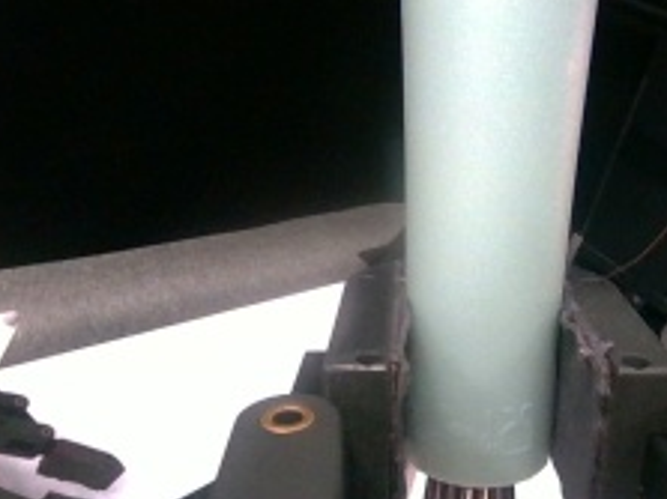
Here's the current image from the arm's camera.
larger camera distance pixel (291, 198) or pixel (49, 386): pixel (291, 198)
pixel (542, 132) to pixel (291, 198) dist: 1.59 m
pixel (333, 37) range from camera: 1.50 m
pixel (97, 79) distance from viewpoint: 1.27 m
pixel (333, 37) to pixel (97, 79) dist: 0.52 m
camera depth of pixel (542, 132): 0.08 m
